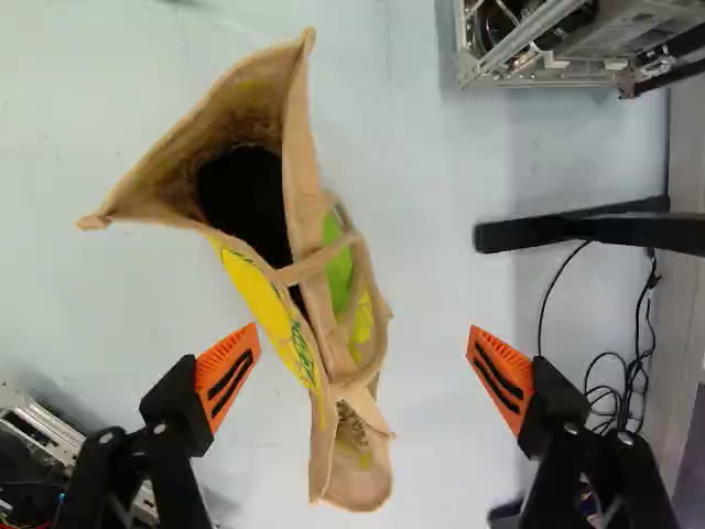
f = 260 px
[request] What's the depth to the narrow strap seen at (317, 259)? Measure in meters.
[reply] 0.251 m
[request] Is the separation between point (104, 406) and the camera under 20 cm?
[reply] No
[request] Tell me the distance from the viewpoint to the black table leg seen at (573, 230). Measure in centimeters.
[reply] 55.5 cm
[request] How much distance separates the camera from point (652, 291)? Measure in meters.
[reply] 0.766 m
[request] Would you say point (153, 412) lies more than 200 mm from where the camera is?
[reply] No
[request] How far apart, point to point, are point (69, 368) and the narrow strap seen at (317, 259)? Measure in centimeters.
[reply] 57.6 cm
